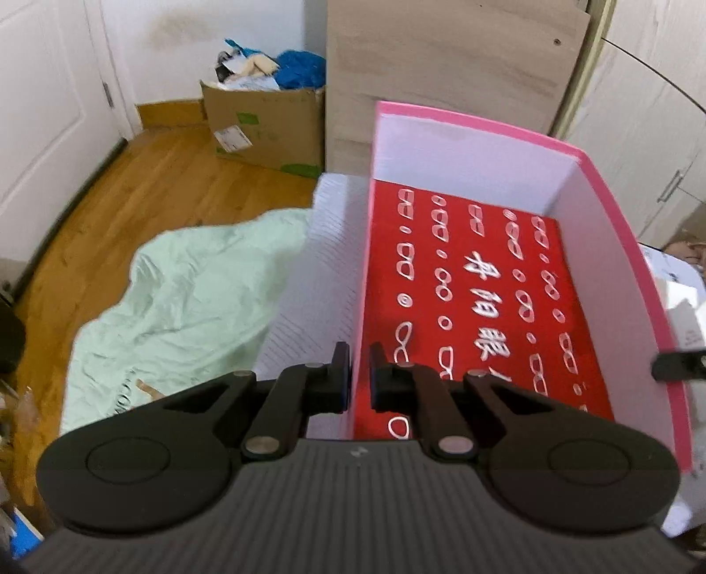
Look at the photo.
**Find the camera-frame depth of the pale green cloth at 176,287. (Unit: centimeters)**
About 60.1 centimeters from the camera.

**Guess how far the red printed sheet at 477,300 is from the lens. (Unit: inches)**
Approximately 9.5 inches.

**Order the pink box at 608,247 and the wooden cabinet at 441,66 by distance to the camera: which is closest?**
Pretty sure it's the pink box.

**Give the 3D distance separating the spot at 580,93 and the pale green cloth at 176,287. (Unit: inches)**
Straight line: 34.3 inches.

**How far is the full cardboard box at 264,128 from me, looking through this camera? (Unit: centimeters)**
75.8 centimeters from the camera.

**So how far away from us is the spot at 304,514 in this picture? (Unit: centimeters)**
4.0 centimeters, roughly.

